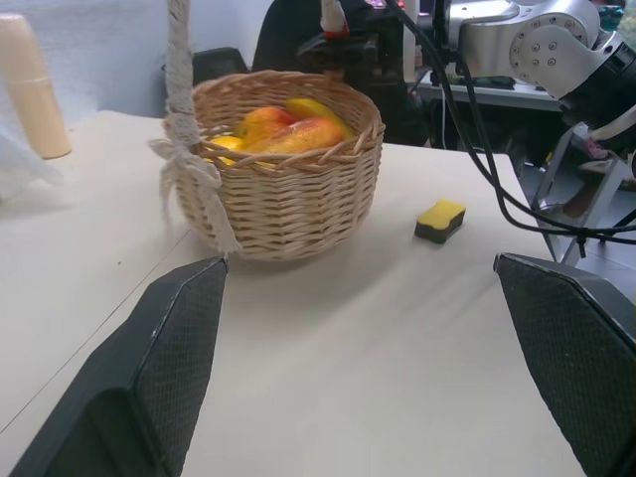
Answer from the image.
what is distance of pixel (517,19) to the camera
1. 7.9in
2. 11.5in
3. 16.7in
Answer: 2
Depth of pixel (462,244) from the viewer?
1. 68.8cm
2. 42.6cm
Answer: 2
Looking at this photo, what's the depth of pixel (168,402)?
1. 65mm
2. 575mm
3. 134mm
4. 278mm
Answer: 1
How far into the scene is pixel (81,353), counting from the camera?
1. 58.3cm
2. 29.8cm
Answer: 2
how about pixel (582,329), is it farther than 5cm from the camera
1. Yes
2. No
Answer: 1
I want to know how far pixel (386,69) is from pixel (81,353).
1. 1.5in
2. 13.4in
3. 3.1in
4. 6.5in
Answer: 2
